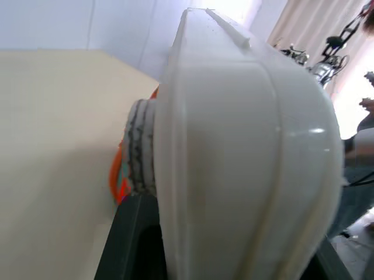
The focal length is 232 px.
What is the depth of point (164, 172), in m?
0.064
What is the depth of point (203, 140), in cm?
6.3
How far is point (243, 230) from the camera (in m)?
0.064
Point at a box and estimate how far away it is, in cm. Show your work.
Location: (246, 151)
Edge pixels: (153, 144), (341, 144)
Apparent span = 341 - 153 = 188 px
True span ~ 5.3 cm
Depth = focal length * true span / apparent span = 232 * 5.3 / 188 = 6.5 cm
